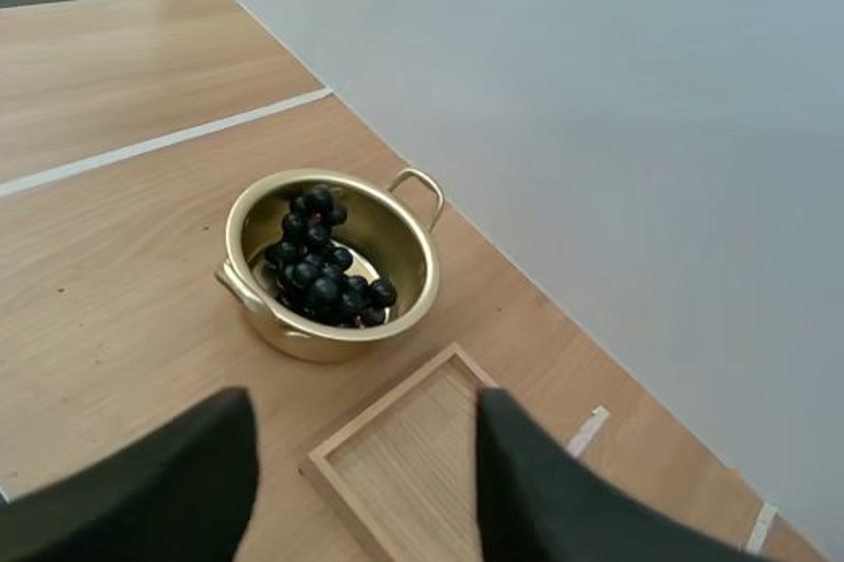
The true width of the gold pot is 16.5 cm.
Measured point to point, the fruit at (383, 293) and the gold pot at (389, 243) are 7.6 cm apart.
In the real scene, the pot handle at (428, 183) and the wooden tray at (392, 470) are separated by 23.2 cm, point to point.
Of the wooden tray and the pot handle at (428, 183), the camera is closer to the wooden tray.
